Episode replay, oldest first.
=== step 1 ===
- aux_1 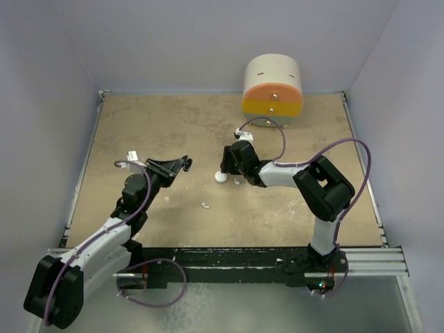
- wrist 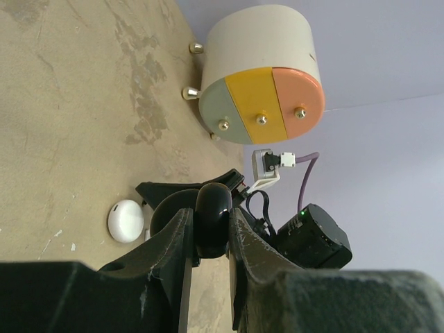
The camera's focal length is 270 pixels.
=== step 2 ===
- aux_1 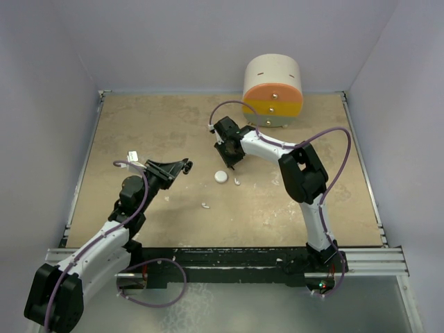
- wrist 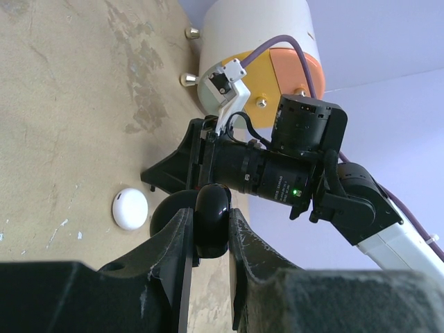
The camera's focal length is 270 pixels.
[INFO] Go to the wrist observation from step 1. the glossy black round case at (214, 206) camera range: 144 mm
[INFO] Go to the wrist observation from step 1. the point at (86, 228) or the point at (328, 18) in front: the point at (86, 228)
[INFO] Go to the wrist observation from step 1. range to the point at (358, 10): 557 mm
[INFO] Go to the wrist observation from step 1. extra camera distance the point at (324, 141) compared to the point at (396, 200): 119 mm
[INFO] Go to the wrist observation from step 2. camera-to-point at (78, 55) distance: 287 mm
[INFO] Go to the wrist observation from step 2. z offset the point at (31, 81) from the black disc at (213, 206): 91 mm
